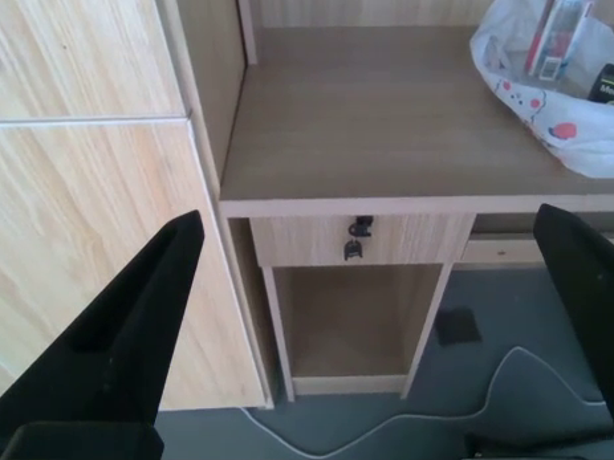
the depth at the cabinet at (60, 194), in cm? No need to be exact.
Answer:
About 50 centimeters from the camera.
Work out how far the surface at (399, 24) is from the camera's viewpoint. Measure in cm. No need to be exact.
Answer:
The camera is 81 centimeters from the surface at (399, 24).
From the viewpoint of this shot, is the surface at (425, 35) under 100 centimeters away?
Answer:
Yes.
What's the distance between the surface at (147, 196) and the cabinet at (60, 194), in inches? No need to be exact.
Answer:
About 4 inches apart.
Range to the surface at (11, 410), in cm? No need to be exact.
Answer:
7 centimeters, roughly.
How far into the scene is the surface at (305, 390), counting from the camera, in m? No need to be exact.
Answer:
The depth is 1.02 meters.
